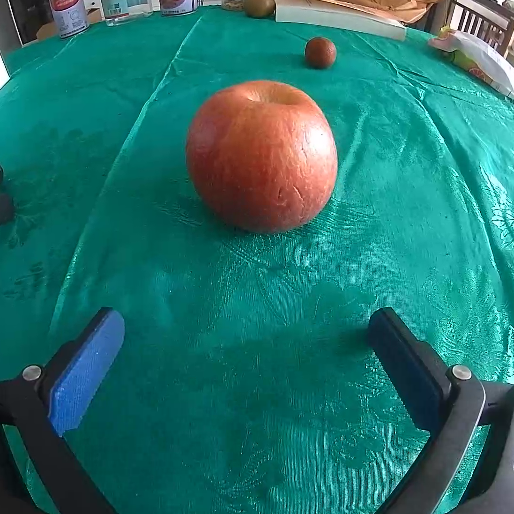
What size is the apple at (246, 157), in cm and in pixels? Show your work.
Real size ≈ 5.9 cm
Edge pixels: (186, 163), (336, 149)
Size in pixels = √((336 - 186)² + (163 - 149)²) = 151 px
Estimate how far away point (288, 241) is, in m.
0.132
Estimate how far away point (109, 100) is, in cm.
21.0
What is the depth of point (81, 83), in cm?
23.8
